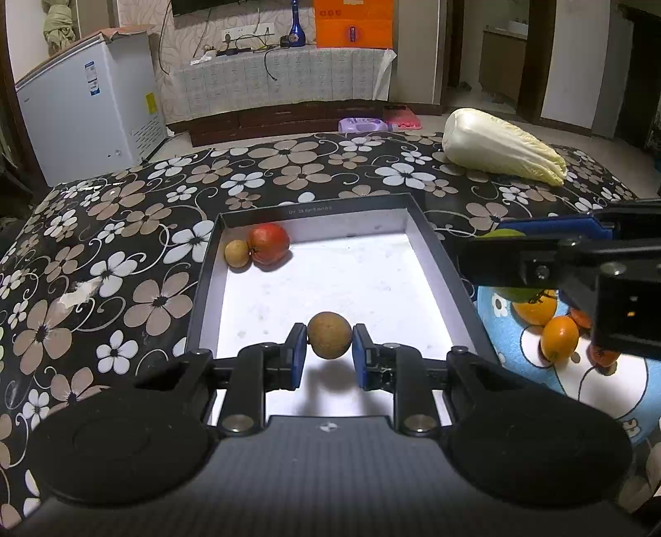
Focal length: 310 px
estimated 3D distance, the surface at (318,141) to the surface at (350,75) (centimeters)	125.7
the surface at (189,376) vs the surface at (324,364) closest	surface at (189,376)
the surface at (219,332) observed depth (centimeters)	21.4
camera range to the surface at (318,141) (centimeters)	46.3
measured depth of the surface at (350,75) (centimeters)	143.2
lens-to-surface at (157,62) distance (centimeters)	151.5
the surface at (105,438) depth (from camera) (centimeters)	4.2
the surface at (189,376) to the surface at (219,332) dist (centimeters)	14.4
